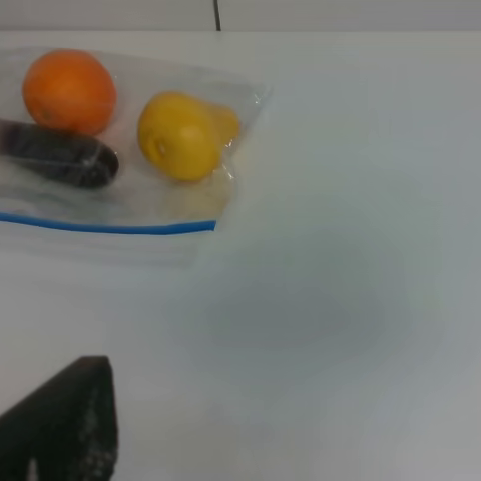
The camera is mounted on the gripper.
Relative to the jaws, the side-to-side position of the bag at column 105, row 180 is 15.2 centimetres left.
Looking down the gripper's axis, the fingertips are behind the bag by 40.7 centimetres.
